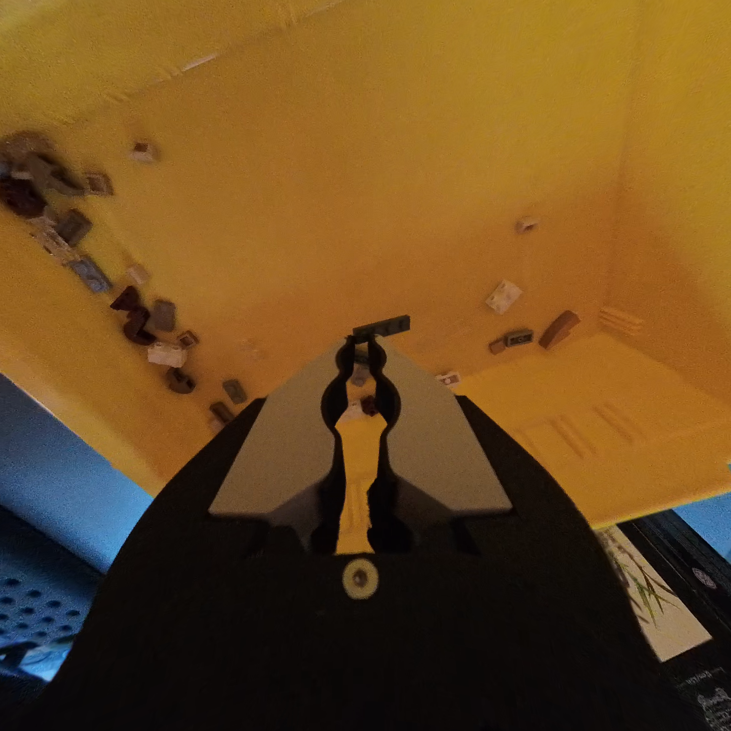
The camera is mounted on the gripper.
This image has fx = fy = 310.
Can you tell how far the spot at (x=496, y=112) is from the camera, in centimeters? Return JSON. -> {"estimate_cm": 13.2}
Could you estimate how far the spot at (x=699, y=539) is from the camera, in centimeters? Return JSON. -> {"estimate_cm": 21.7}
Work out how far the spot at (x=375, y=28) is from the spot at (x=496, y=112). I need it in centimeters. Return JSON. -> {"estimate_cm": 5.8}
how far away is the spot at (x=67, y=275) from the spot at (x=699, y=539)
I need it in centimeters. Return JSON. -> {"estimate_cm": 41.5}
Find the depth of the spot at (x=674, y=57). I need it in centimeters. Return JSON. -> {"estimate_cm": 11.4}
